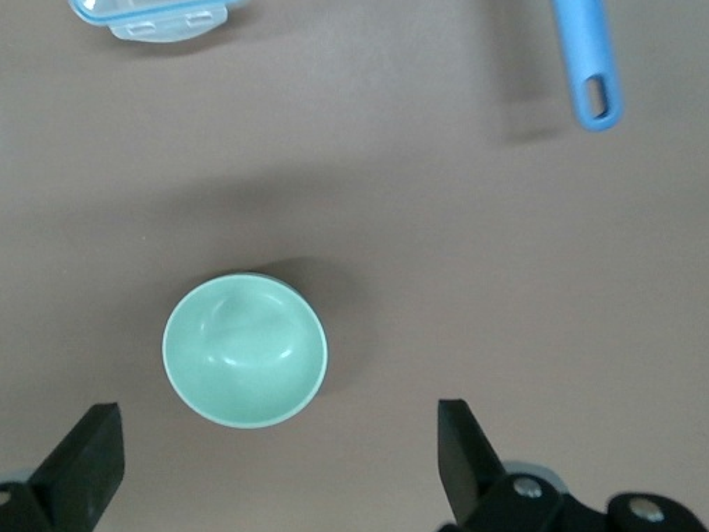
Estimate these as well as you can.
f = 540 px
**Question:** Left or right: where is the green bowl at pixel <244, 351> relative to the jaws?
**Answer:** Horizontally, the green bowl at pixel <244, 351> is offset from the gripper to the left.

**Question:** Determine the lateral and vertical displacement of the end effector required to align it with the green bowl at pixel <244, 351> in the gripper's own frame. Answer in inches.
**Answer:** The in-plane displacement from the gripper axis to the green bowl at pixel <244, 351> amounts to 2 in left and 4 in down.

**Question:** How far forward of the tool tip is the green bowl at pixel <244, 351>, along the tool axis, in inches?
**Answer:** Along where the gripper points, the separation between its tips and the green bowl at pixel <244, 351> is 12 in.

